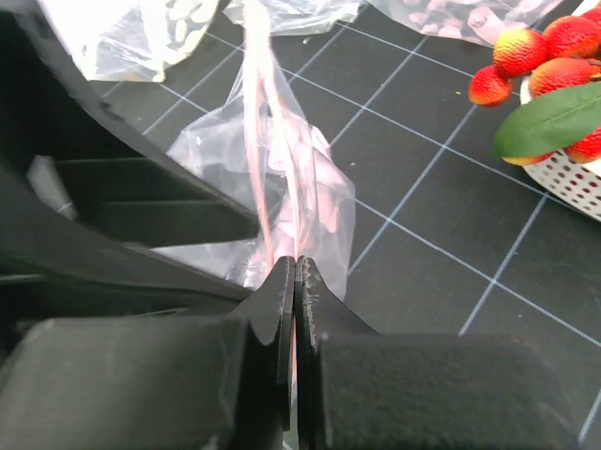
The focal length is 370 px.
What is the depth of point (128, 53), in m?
0.475
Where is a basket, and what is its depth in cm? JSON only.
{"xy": [573, 182], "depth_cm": 30.9}
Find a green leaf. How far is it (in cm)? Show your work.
Position in the image: (562, 116)
Opposite edges: (540, 95), (558, 149)
Apparent size = sqrt((558 - 540)**2 + (149 - 95)**2) = 57 px
Actual size ~ 3.9 cm
Depth = focal length * actual size / apparent size = 370 * 3.9 / 57 = 25.3 cm
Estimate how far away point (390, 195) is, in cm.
37.6
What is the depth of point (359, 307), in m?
0.332
